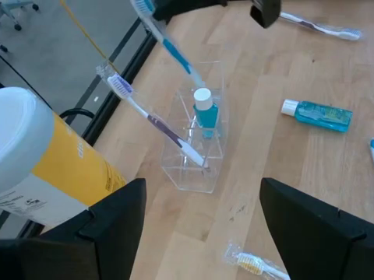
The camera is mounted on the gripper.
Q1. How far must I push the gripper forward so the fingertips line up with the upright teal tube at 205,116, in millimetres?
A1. Estimated 248 millimetres.

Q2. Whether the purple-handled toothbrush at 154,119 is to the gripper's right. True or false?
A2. false

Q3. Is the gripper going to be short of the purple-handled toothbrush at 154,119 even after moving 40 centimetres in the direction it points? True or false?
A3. false

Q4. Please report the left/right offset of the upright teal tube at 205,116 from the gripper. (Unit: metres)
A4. It comes to 0.026 metres to the right.

